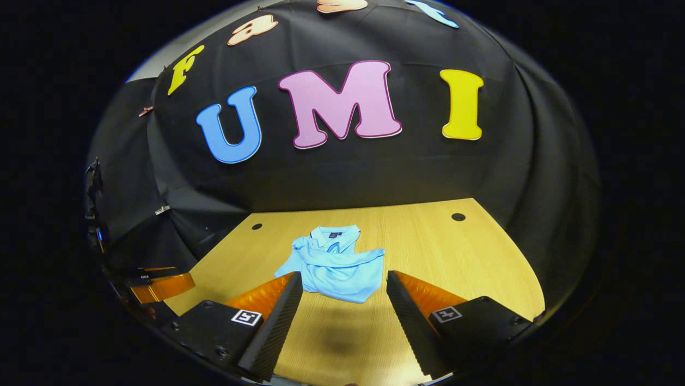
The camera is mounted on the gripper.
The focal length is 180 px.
Operator: Estimate depth: the surface at (412, 284). Use inches.
Robot: 4.3
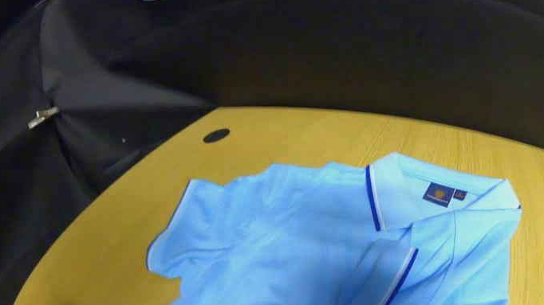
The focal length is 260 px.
Operator: Estimate depth: the shirt seen at (289, 264). Use inches.
Robot: 7.7
